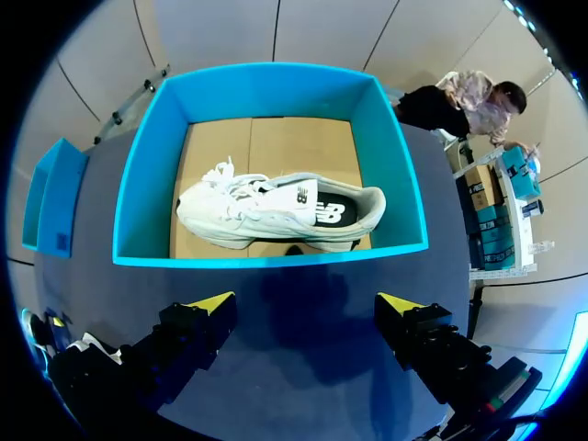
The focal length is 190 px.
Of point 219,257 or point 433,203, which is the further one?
point 433,203

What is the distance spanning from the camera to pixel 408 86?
1435mm

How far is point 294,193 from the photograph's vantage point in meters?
0.212

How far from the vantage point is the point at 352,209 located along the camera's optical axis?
0.928 ft

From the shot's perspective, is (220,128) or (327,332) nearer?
(327,332)

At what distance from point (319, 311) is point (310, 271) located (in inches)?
2.77

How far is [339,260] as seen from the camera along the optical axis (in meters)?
0.179

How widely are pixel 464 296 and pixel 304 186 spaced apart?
1.607ft

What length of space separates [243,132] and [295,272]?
0.278 metres

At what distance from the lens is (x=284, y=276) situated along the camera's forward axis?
29.9cm

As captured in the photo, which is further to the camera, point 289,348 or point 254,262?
point 289,348

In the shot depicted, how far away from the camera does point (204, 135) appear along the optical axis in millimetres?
317

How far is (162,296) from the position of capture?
0.254 meters

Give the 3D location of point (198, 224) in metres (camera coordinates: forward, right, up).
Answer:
(0.229, -0.143, 0.002)

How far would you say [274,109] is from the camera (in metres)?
0.328

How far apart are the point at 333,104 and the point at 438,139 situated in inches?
14.59

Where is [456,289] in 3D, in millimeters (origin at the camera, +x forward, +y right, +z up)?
(352, 365, -157)
